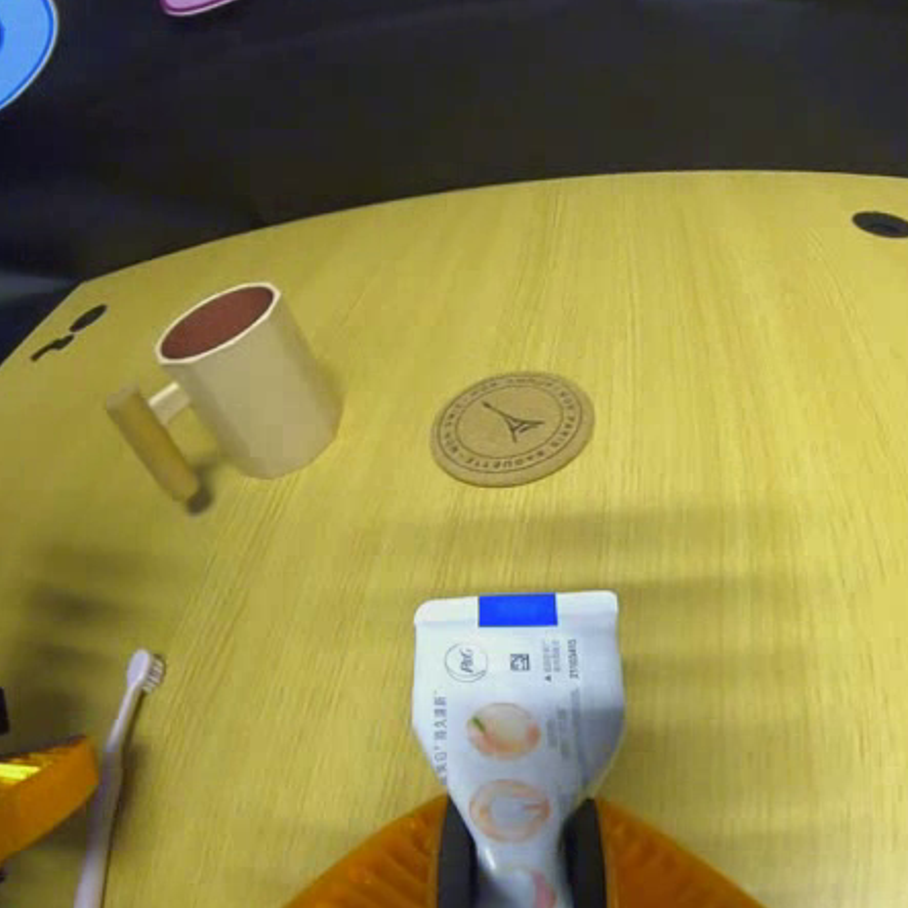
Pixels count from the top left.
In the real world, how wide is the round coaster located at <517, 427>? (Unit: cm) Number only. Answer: 8.8
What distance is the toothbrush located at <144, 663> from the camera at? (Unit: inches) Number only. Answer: 11.0
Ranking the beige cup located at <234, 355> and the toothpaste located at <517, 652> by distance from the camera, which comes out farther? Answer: beige cup
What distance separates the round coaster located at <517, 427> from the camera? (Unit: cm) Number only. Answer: 34.9
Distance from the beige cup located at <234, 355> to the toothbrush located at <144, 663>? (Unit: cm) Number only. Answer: 18.0
